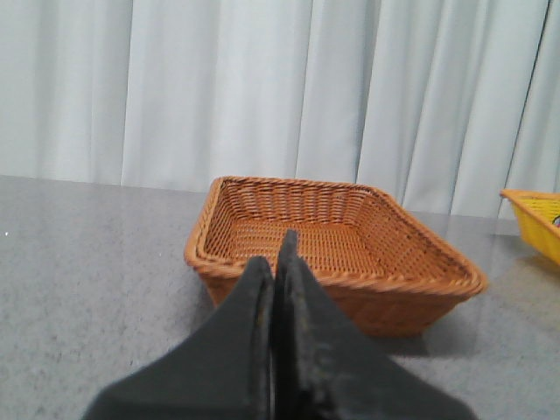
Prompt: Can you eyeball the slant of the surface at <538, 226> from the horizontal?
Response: 61°.

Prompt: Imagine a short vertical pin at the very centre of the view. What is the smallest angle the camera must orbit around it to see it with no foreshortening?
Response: 15°.

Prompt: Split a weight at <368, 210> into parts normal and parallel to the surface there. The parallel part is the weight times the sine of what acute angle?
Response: 64°.

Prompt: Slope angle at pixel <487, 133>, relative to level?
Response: 89°.

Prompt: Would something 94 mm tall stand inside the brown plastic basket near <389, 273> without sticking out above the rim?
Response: No.

